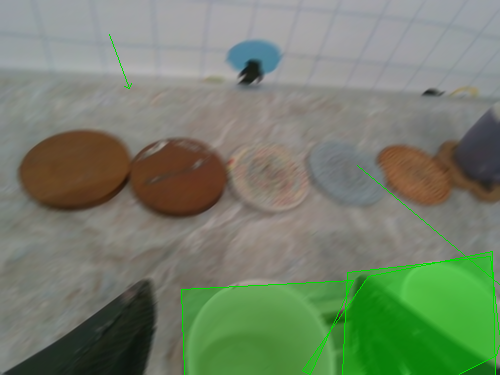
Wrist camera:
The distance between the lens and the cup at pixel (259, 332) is 242 millimeters.
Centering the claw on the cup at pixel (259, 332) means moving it 7 millimeters to the right and 139 millimeters down.
